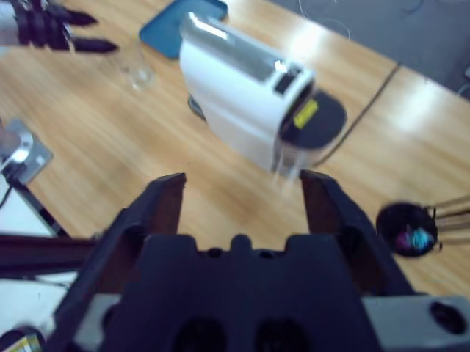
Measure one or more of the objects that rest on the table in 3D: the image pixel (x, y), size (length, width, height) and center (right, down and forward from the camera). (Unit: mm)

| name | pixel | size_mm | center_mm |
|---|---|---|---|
| white coffee machine | [266, 105] | [301, 102, 221] | [24, -113, 400] |

